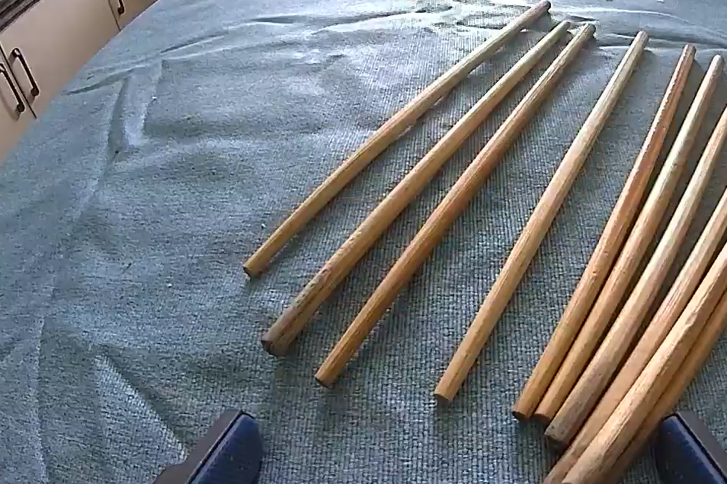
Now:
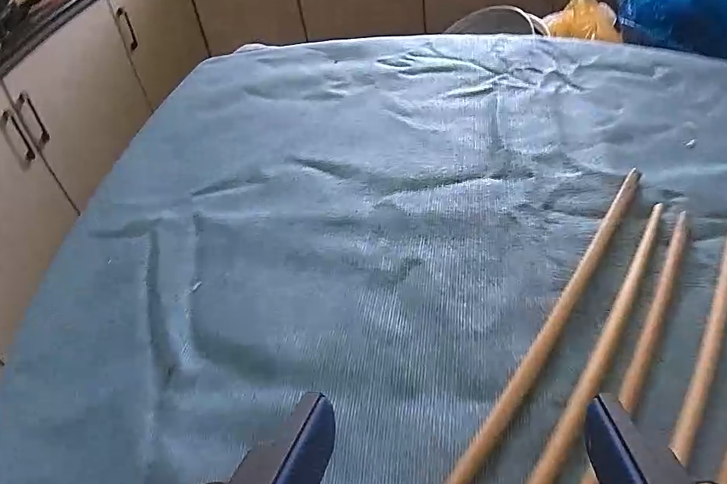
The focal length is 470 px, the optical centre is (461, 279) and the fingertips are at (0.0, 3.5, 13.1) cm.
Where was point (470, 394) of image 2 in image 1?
[368, 125]
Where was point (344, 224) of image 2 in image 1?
[285, 45]
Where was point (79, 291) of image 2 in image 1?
[53, 128]
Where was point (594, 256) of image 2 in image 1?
[498, 47]
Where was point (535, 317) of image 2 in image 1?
[433, 79]
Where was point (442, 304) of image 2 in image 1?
[356, 76]
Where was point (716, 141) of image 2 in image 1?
out of view
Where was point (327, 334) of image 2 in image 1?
[254, 103]
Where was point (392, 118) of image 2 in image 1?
out of view
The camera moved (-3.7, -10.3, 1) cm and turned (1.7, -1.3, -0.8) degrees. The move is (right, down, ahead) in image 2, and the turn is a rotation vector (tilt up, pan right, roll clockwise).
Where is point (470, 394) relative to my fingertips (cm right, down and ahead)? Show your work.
Same point in image 1: (368, 125)
Lens distortion: small
With the camera's turn undone = (368, 125) rotated by (-1.7, 1.3, 0.8) degrees = (382, 140)
Parallax in y = 140 - 394 = -254 px
Pixels from centre = 140 - 279 = -139 px
Depth = (focal length · move down - pixels from centre · move ahead) / parallax = (470 · (-10.3) - (-139) · 1) / (-254) = (-4841 - (-139)) / (-254) = -4702 / (-254) = 18.5 cm
Right of the camera ≈ 0.4 cm
Down from the camera ≈ 4.7 cm
Offset = (right, down, depth) - fingertips = (0.4, 4.7, 18.5) - (0.0, 3.5, 13.1) = (0.4, 1.2, 5.4) cm
Between the fingers? no
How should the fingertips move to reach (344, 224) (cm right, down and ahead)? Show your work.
Same point in image 1: (285, 45)
Lens distortion: too large to triangulate
Depth by eye ≈ 23.2 cm
Right of the camera ≈ -5.9 cm
Down from the camera ≈ -2.8 cm
Offset = (right, down, depth) - fingertips = (-5.9, -2.8, 23.2) - (0.0, 3.5, 13.1) = (-5.9, -6.3, 10.1) cm
Between the fingers? no
